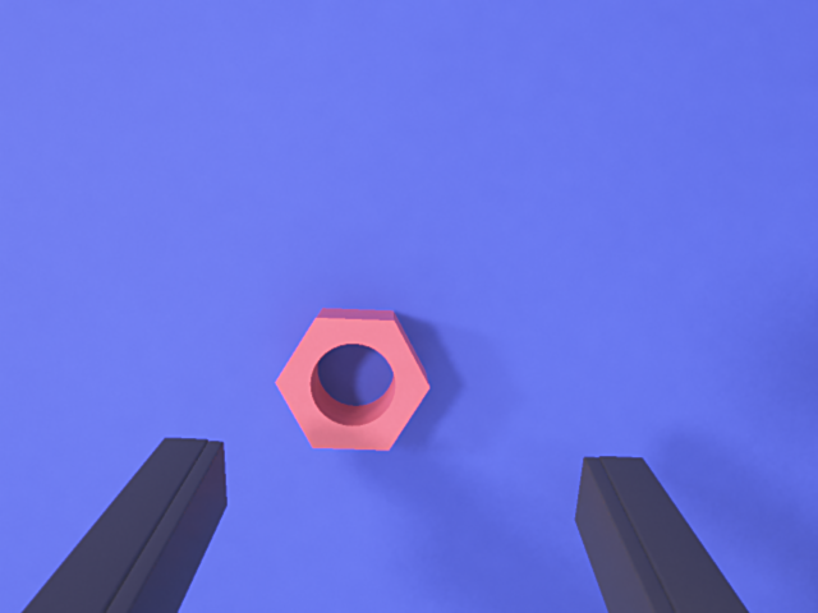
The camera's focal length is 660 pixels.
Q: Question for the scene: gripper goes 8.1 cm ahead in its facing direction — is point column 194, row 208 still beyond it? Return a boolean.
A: False
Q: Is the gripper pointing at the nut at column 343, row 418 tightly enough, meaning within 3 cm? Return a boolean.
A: True
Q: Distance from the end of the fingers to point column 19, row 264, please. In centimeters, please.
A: 9.3 cm.
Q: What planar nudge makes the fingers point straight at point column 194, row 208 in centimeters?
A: Left 4.3 cm and up 3.3 cm.
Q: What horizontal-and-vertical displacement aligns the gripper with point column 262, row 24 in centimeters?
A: Left 2.9 cm and up 6.8 cm.
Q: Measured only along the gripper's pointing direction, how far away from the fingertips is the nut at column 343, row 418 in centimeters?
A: 3.2 cm.
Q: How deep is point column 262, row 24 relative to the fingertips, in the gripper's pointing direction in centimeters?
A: 5.4 cm.
